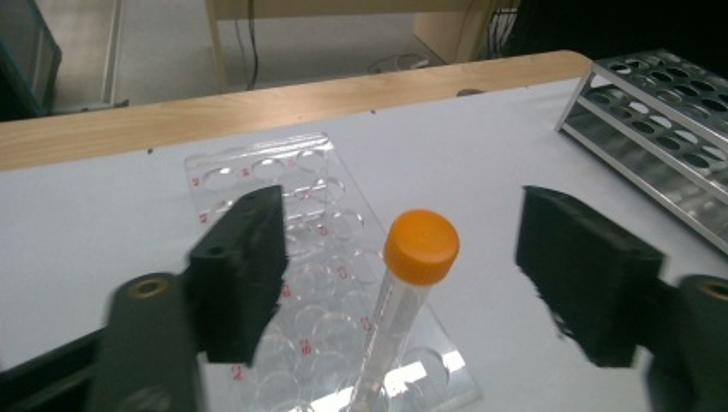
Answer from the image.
Q: Which has more distance from the camera: the spot at pixel column 90, row 201 or the spot at pixel column 679, row 24?
A: the spot at pixel column 679, row 24
Q: Estimate the camera's range to the spot at pixel column 72, row 83.
A: 1524 millimetres
Q: Give me the depth of the spot at pixel column 327, row 193.
A: 187 millimetres
